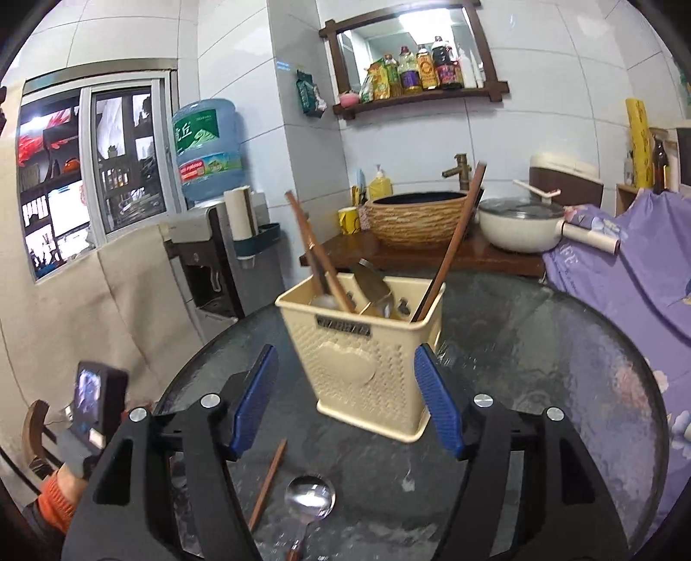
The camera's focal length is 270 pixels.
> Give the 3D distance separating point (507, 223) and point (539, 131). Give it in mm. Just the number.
584
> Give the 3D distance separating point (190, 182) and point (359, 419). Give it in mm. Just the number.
936
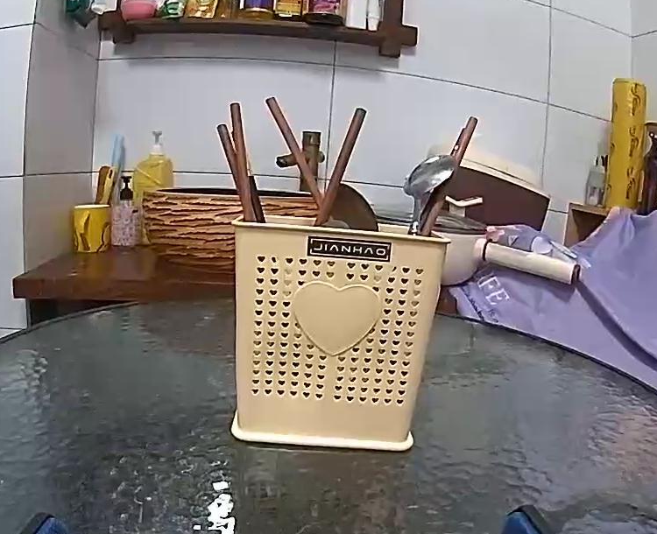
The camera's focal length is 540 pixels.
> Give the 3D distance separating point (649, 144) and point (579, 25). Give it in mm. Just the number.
415
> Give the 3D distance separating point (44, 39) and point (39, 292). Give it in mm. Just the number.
505
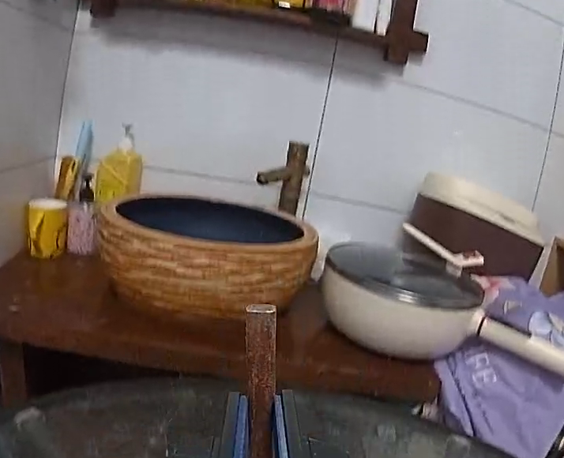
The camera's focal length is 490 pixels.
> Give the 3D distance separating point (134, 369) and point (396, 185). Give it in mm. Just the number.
723
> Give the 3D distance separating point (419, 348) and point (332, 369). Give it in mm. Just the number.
147
